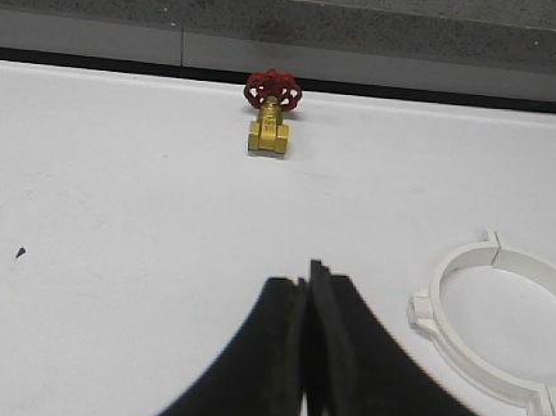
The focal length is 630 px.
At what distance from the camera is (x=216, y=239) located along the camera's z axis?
1.530ft

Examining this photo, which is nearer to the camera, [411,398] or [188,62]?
[411,398]

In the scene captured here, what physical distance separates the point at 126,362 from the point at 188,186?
159 mm

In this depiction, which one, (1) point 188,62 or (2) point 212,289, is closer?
(2) point 212,289

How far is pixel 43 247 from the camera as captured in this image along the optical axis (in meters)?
0.443

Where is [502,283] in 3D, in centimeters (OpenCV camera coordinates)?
(16.7, 5.6, 46.6)

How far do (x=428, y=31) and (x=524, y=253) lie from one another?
0.225 metres

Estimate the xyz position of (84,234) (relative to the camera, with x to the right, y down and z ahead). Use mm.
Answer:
(-137, 18, 456)

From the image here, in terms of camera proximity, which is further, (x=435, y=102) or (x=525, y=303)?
(x=435, y=102)

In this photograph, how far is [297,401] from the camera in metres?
0.086

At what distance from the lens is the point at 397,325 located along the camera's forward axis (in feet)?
1.413

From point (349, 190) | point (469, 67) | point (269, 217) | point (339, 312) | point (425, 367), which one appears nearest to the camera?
point (339, 312)

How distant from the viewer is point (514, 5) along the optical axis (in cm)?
58.9

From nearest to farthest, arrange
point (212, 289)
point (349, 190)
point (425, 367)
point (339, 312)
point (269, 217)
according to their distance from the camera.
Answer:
point (339, 312)
point (425, 367)
point (212, 289)
point (269, 217)
point (349, 190)

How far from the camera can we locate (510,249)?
1.536 ft

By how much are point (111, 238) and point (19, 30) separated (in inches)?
9.80

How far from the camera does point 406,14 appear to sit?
1.818 feet

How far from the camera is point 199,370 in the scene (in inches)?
15.36

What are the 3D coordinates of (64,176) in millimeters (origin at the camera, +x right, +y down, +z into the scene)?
(-164, -25, 495)

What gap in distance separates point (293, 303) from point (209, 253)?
1.137 feet

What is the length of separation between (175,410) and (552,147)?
592mm

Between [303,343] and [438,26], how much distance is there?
0.503m

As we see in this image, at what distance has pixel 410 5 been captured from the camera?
1.856 ft
